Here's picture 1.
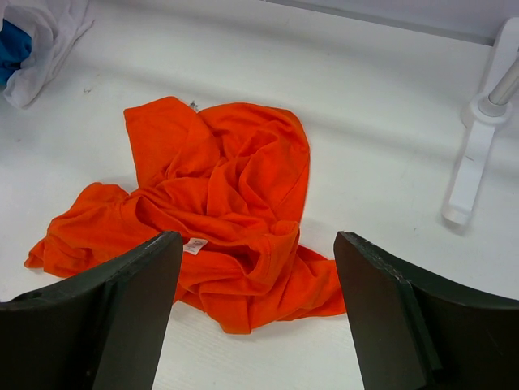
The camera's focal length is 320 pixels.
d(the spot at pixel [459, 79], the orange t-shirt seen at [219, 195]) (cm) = 42.1
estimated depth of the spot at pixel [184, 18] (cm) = 59.9
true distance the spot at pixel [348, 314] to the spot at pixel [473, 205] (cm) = 39.3
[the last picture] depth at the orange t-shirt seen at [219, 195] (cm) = 41.1
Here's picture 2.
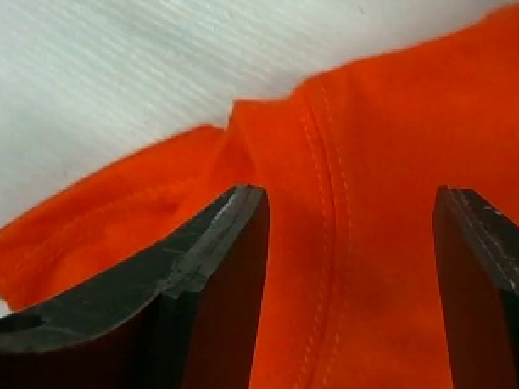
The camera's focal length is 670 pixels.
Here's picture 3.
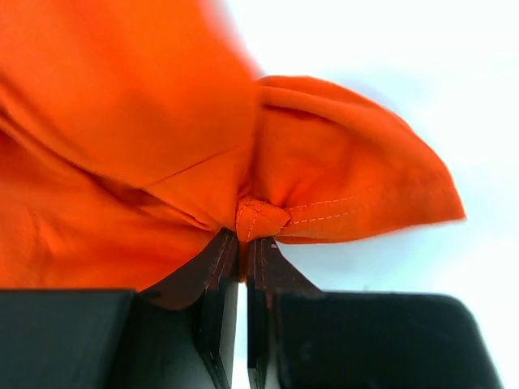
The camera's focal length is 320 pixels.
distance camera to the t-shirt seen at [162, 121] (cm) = 12.8
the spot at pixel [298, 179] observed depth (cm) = 13.2
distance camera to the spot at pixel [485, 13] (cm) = 12.1
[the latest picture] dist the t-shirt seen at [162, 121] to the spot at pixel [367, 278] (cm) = 11.6
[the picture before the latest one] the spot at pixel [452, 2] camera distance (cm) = 19.0
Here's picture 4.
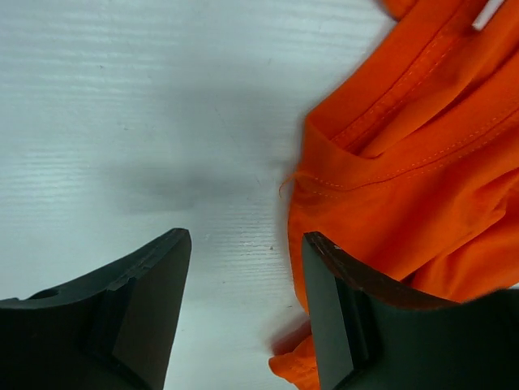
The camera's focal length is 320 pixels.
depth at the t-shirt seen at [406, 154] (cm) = 16.4
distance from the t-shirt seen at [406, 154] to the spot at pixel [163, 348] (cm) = 14.4
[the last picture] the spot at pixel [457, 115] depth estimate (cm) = 15.4
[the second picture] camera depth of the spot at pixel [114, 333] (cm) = 6.9
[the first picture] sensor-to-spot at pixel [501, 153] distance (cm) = 44.8
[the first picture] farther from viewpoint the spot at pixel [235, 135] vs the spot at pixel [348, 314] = spot at pixel [235, 135]
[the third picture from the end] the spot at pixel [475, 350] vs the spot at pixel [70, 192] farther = spot at pixel [70, 192]
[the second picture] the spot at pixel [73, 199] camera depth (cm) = 21.7
